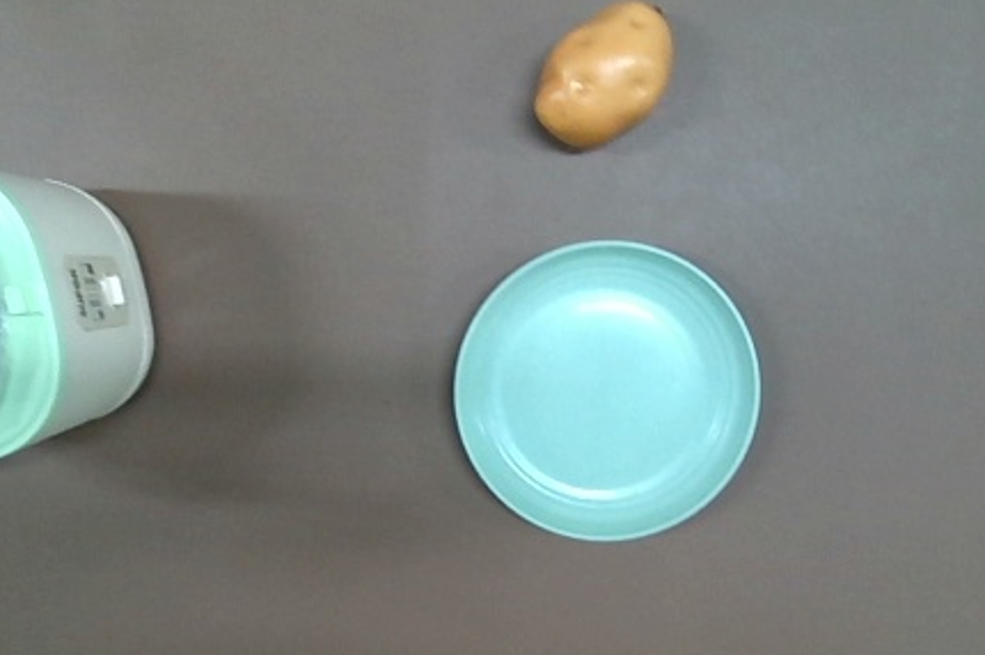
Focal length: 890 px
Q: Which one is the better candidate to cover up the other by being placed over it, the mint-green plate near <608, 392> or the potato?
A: the mint-green plate
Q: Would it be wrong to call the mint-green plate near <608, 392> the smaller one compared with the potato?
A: yes
